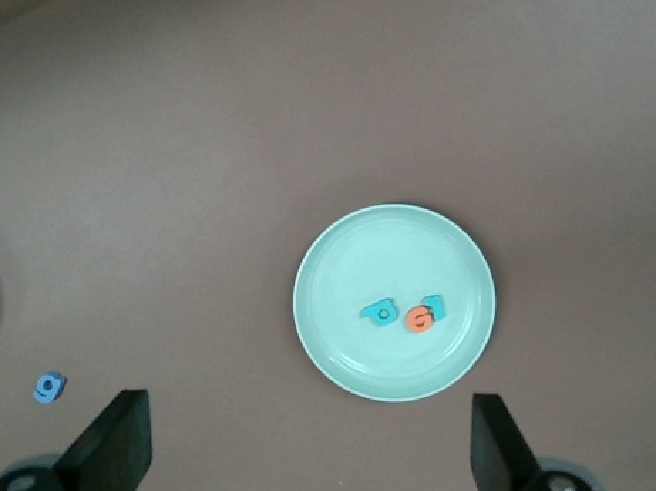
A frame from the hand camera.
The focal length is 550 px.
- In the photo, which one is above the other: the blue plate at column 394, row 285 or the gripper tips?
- In the photo, the blue plate at column 394, row 285 is above the gripper tips.
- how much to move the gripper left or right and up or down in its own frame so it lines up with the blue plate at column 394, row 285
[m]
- Move 0.058 m to the right and 0.067 m down.
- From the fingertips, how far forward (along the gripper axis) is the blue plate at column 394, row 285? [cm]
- I'd say 39.3 cm.
